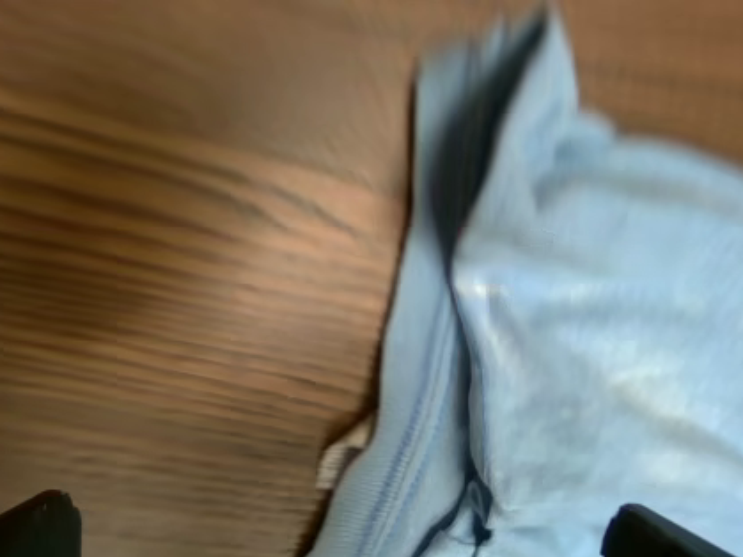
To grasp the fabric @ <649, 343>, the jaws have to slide right.
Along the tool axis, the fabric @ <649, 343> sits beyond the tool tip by 76 mm.
